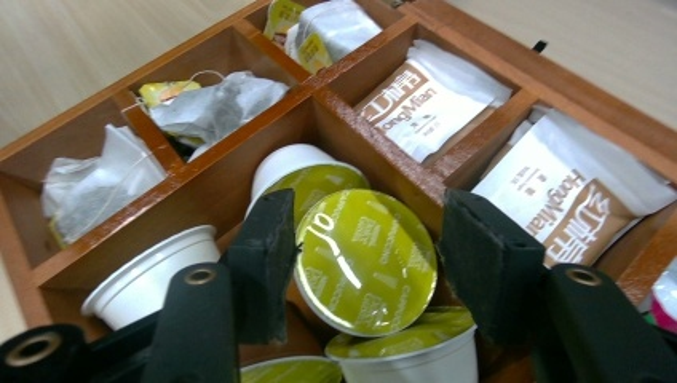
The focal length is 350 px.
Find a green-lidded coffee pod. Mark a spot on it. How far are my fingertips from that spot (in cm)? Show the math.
Where the fingertips would meet: at (365, 211), depth ≈ 11.2 cm
Green-lidded coffee pod: at (366, 264), depth ≈ 11.8 cm
Ahead = object depth - fingertip depth = 11.8 - 11.2 = 0.6 cm
Right of the fingertips ≈ 0.1 cm
Down from the fingertips ≈ 1.8 cm
Total distance = √(ahead² + right² + down²) = √(0.6² + 0.1² + 1.8²) = 1.9 cm
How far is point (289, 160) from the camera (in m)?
0.135
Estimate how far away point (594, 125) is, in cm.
12.5
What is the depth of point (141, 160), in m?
0.141
